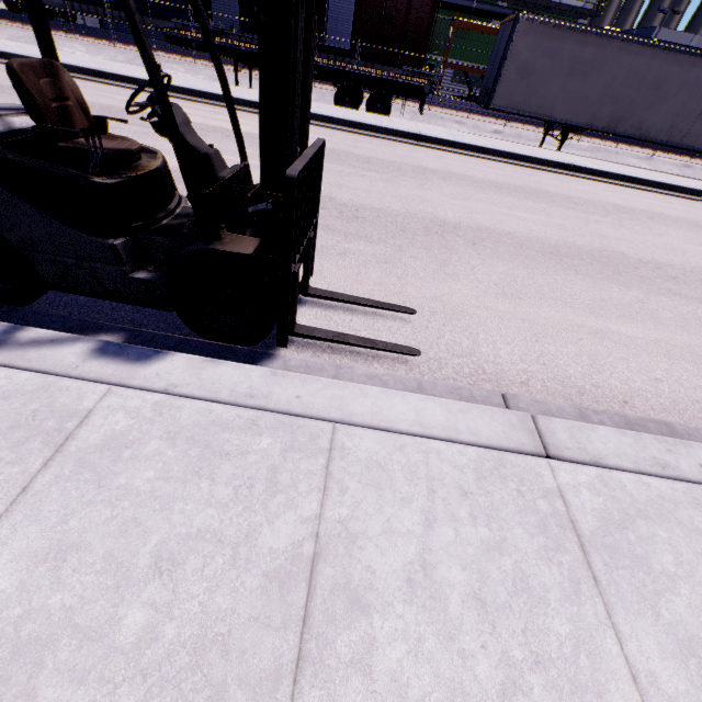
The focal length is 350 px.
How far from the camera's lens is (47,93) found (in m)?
2.17

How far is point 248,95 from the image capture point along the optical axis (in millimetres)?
11516

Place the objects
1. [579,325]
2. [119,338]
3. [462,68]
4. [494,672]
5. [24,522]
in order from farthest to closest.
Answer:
[462,68] → [579,325] → [119,338] → [24,522] → [494,672]

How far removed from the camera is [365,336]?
3100 millimetres

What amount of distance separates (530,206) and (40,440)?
852 cm

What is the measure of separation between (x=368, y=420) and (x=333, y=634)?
0.98 m

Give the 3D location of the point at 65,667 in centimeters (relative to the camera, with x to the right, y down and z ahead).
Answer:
(-90, 100, 111)

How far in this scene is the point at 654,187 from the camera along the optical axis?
11.4 metres

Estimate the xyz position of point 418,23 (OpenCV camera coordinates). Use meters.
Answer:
(3.82, -18.55, 19.89)

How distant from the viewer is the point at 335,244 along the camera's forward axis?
14.6 ft

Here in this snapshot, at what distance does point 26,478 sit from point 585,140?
2525 cm

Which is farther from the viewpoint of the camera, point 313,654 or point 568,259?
point 568,259

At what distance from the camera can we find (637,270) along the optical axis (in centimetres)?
547

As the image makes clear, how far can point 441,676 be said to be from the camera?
1233mm

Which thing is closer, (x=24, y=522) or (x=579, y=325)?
(x=24, y=522)

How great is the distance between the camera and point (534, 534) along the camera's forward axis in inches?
66.1

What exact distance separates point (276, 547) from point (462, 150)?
12553 millimetres

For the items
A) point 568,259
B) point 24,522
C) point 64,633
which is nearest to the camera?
point 64,633

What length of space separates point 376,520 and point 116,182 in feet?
8.34

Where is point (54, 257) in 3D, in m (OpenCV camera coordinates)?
(-2.01, -0.64, 2.38)

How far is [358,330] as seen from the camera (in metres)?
3.14

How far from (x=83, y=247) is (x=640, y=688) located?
3.57 m

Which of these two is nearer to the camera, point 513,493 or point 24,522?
point 24,522
